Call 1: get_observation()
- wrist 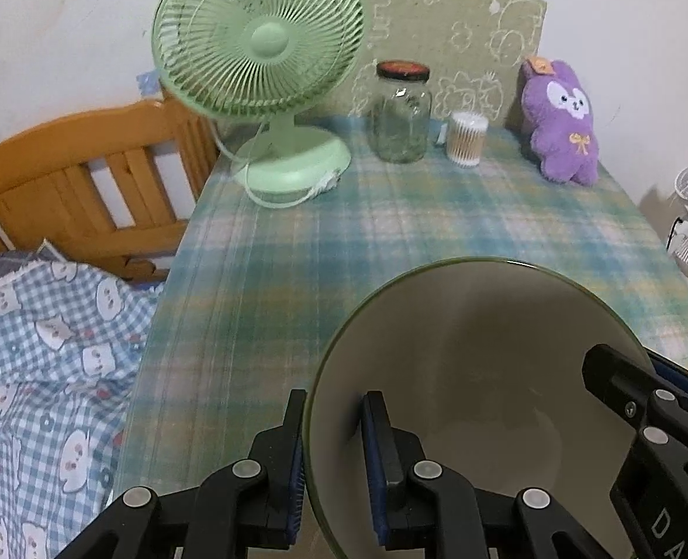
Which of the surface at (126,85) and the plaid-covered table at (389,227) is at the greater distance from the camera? the surface at (126,85)
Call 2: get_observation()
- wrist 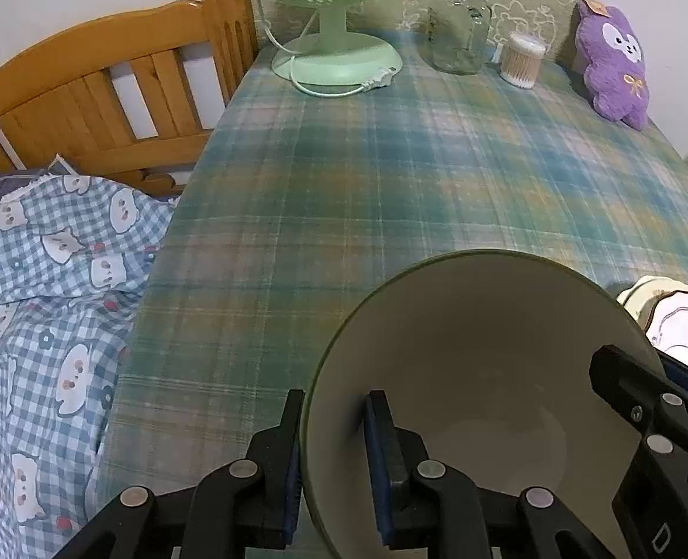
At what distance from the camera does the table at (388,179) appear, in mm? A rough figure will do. approximately 286 millimeters
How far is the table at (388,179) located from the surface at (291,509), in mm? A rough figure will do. approximately 260 millimeters
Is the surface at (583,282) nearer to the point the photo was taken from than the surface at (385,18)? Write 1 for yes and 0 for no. 1
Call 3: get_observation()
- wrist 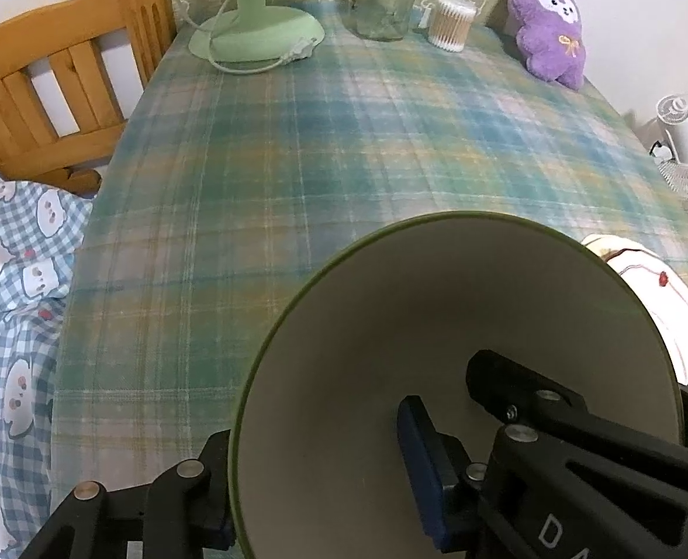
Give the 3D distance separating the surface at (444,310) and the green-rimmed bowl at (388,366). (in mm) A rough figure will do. approximately 26 millimeters
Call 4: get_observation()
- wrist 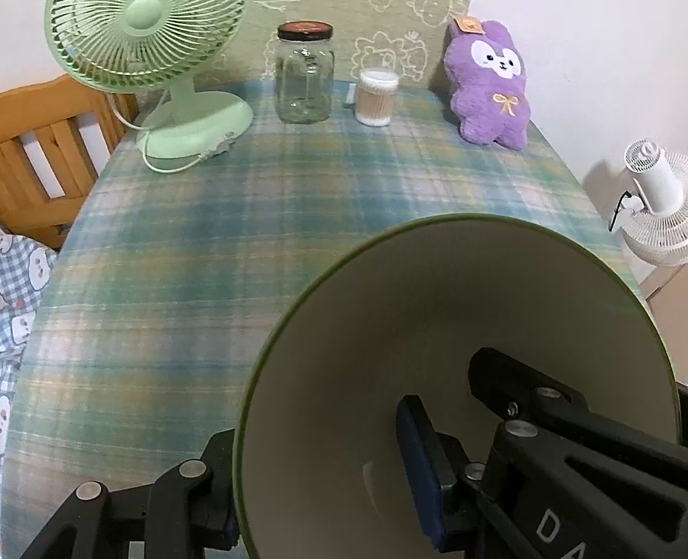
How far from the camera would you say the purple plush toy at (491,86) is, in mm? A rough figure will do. approximately 433 millimeters
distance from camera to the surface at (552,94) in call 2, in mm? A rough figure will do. approximately 414 millimeters
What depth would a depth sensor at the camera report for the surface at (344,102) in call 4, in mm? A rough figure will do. approximately 512 millimeters
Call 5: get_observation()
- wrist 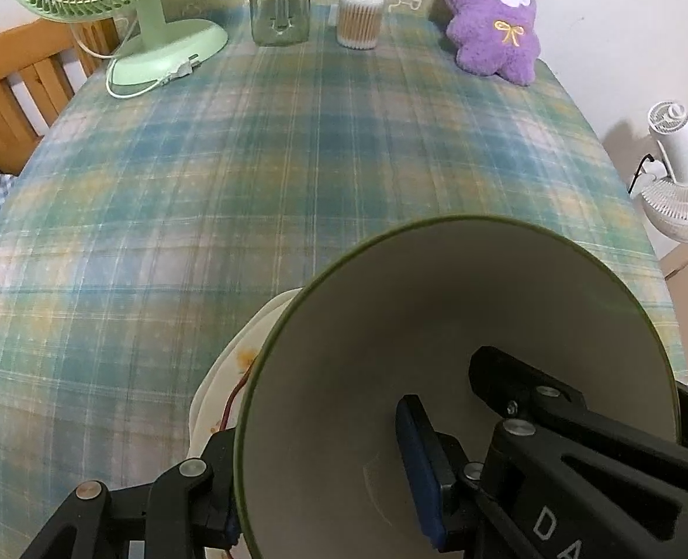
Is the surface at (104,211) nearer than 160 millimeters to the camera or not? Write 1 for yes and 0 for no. 0
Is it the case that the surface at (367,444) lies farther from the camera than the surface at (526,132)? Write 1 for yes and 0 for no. 0
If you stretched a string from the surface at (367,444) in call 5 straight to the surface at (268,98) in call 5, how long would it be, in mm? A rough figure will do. approximately 328 millimeters
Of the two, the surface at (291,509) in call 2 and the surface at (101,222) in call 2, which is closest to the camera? the surface at (291,509) in call 2
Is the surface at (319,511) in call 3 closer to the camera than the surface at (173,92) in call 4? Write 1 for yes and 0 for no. 1
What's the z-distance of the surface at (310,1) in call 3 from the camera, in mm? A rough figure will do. approximately 436 millimeters
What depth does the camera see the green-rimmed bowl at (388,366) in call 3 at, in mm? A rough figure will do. approximately 116 millimeters
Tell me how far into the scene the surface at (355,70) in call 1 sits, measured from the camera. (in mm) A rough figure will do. approximately 507 millimeters
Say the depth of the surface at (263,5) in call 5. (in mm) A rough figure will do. approximately 326 millimeters
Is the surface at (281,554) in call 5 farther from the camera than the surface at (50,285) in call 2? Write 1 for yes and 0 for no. 0
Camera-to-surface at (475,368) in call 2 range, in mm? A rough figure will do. approximately 141 millimeters
